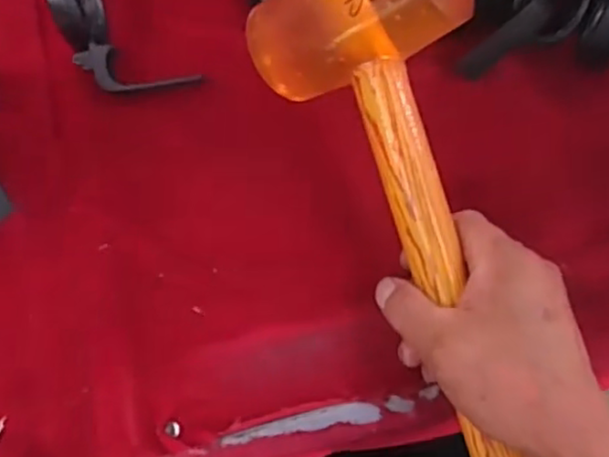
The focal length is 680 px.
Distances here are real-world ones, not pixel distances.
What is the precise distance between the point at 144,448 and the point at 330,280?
0.139 metres

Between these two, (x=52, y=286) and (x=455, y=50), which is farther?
(x=455, y=50)

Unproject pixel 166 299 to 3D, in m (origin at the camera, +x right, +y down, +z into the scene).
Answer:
(-0.083, 0.043, 0.411)

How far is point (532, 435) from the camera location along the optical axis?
32.0 centimetres

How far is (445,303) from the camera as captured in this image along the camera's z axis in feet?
1.190

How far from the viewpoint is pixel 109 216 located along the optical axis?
16.77 inches

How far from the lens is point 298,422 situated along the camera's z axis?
0.384 metres

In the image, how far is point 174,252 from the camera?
16.53 inches

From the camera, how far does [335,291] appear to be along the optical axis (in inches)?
15.67

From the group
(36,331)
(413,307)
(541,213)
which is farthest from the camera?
(541,213)

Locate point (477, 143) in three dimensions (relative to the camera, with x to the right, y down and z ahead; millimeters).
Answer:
(121, -60, 471)

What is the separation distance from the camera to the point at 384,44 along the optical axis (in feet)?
1.194

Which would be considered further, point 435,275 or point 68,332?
point 68,332

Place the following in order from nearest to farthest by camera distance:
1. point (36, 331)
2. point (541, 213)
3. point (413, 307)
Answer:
point (413, 307) < point (36, 331) < point (541, 213)

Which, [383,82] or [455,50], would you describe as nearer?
[383,82]

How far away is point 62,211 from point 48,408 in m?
0.120

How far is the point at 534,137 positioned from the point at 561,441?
225mm

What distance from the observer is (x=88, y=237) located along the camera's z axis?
1.383ft

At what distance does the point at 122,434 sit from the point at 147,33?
0.286m

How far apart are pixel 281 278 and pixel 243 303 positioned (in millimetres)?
28

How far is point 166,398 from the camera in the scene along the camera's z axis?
0.388 metres

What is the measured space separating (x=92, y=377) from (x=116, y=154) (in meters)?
0.144

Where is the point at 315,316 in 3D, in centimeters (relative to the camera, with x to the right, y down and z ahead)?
(0.6, 5.1, 39.7)
